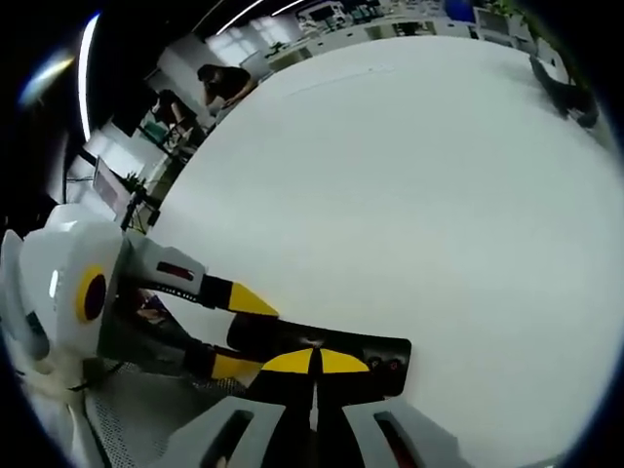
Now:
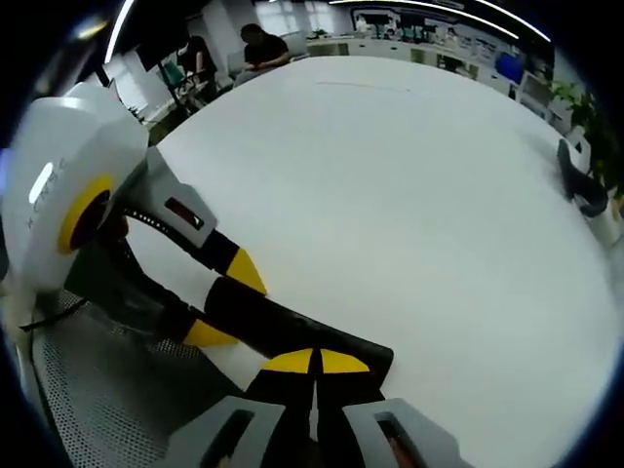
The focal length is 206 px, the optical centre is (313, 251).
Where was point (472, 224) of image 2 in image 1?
[470, 180]
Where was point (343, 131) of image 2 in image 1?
[318, 133]
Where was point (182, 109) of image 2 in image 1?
[178, 160]
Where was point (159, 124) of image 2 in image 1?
[160, 181]
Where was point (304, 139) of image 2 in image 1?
[285, 155]
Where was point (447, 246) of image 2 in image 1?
[447, 213]
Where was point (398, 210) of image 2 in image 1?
[387, 193]
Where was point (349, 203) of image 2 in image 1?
[337, 202]
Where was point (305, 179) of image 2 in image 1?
[293, 194]
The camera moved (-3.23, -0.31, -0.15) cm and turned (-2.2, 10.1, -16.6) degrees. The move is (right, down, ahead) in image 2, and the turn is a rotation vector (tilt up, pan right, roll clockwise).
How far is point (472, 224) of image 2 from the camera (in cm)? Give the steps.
Match in image 1: (470, 180)
Lens distortion: too large to triangulate
Depth by eye ≈ 16.1 cm
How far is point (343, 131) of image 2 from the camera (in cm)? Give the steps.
Match in image 1: (318, 133)
Lens distortion: too large to triangulate
Depth by eye ≈ 26.3 cm
